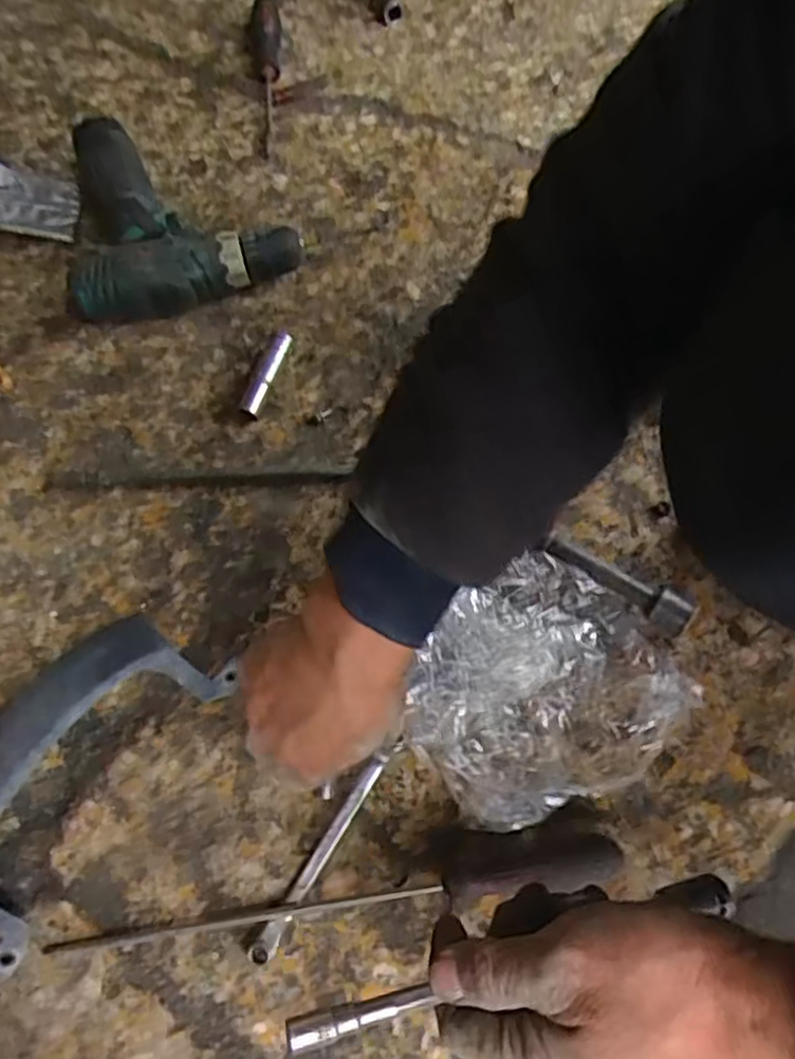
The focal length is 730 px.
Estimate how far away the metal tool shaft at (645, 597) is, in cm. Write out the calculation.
Edge pixels: (552, 537), (686, 628)
Actual size across the line of sight ≈ 11.3 cm
Size in pixels = √((686 − 552)² + (628 − 537)²) = 162 px
Depth = focal length × actual size / size in pixels = 730 × 11.3 / 162 = 50.9 cm
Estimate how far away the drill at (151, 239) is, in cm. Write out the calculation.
Edge pixels: (72, 260), (303, 258)
Actual size across the line of sight ≈ 20.3 cm
Size in pixels = √((303 − 72)² + (260 − 258)²) = 231 px
Depth = focal length × actual size / size in pixels = 730 × 20.3 / 231 = 64.2 cm
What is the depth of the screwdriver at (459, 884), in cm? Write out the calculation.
Edge pixels: (46, 946), (613, 876)
Actual size across the line of sight ≈ 34.2 cm
Size in pixels = √((613 − 46)² + (946 − 876)²) = 571 px
Depth = focal length × actual size / size in pixels = 730 × 34.2 / 571 = 43.7 cm
